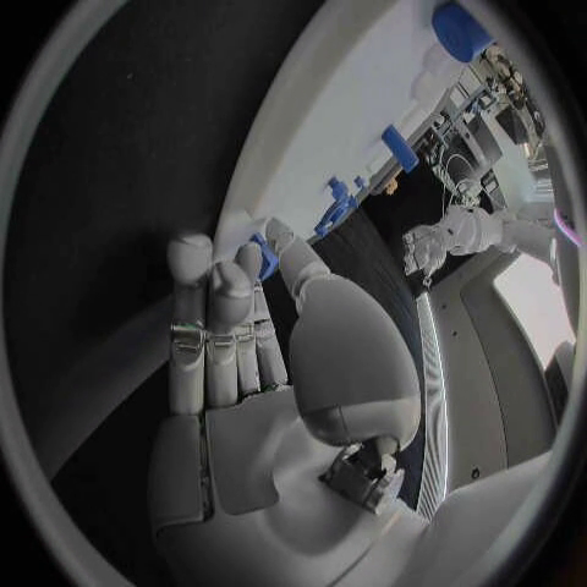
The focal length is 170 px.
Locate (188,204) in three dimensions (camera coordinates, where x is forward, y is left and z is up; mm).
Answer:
(65, 47, 33)

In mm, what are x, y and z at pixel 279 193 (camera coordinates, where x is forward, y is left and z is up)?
(85, 5, 44)

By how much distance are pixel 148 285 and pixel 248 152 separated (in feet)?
0.27

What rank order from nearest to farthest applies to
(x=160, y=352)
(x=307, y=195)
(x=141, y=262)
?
(x=141, y=262), (x=307, y=195), (x=160, y=352)

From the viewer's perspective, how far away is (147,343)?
0.12 meters

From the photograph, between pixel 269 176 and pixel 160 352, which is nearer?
pixel 269 176

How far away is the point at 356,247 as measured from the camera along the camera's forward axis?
1.60 metres

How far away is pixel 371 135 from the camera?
0.324ft

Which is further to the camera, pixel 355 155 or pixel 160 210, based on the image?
pixel 355 155

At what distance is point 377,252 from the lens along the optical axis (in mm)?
1965

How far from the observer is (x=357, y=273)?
4.603ft

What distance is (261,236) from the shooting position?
0.427ft

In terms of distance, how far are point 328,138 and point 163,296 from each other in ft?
0.42

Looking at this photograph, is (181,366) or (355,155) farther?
(355,155)

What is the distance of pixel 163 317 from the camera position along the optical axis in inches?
4.49

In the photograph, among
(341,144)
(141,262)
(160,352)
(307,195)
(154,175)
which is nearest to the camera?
(154,175)

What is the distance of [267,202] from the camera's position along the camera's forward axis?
8.2cm

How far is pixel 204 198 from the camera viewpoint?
0.230 ft

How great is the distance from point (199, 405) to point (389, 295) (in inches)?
80.16

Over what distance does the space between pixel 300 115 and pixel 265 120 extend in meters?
0.01

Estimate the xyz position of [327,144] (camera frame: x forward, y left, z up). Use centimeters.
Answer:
(7.3, -2.0, 6.3)

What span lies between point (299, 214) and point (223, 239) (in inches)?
3.77

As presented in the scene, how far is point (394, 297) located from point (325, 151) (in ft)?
7.02
